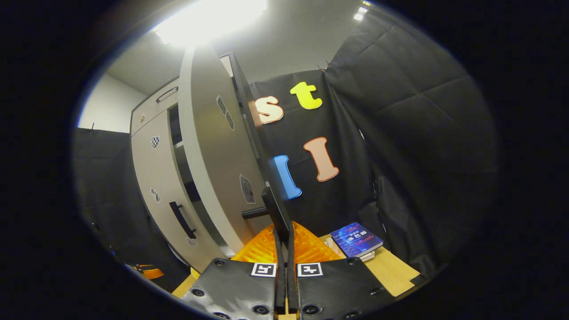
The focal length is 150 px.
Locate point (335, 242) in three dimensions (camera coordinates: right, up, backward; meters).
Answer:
(0.260, -0.468, -0.596)

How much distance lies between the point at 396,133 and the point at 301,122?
603 millimetres

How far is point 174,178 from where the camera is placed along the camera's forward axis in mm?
328

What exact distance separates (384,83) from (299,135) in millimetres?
640

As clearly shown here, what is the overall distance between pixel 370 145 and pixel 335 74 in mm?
622

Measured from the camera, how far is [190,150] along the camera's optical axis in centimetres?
10.0

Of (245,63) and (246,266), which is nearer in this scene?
(246,266)

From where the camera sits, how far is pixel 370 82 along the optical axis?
1.753ft

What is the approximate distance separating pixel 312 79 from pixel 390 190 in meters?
1.104

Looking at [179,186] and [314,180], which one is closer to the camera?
[179,186]

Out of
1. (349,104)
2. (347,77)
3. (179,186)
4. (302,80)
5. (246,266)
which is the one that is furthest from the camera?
(302,80)

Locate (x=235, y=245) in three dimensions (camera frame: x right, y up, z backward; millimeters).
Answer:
(-45, -83, -102)

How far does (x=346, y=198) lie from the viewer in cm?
94.8

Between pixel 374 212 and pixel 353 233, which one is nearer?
pixel 353 233

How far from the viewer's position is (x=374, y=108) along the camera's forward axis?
617mm

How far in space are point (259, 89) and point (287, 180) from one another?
0.756 metres

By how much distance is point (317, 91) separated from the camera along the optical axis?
94.3cm

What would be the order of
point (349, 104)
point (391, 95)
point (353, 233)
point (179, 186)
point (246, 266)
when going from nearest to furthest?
point (246, 266) < point (179, 186) < point (391, 95) < point (353, 233) < point (349, 104)

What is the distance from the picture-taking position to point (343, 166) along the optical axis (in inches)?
37.26

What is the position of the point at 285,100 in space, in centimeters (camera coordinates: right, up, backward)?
(0.1, 50.2, -91.7)

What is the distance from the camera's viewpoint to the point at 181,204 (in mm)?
330

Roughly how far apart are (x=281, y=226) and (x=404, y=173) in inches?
31.83

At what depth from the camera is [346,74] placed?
686mm
